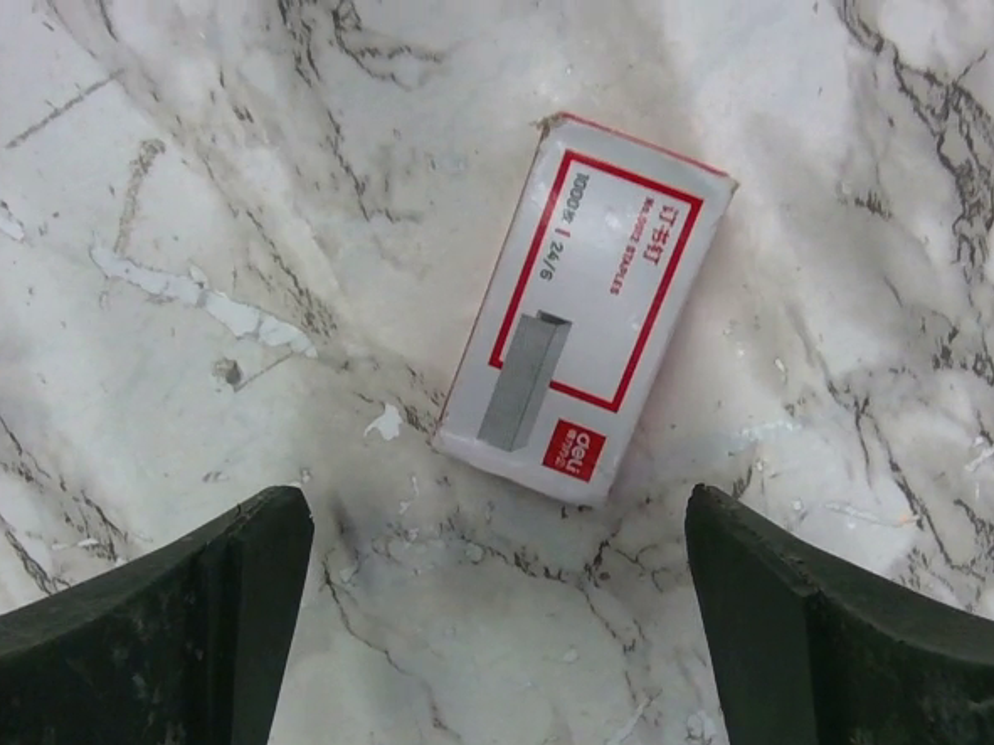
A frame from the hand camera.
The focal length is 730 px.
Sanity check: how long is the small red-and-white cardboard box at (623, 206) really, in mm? roughly 69 mm
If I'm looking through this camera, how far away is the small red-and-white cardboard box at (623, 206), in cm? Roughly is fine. roughly 13 cm
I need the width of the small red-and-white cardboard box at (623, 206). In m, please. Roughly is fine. roughly 0.04 m
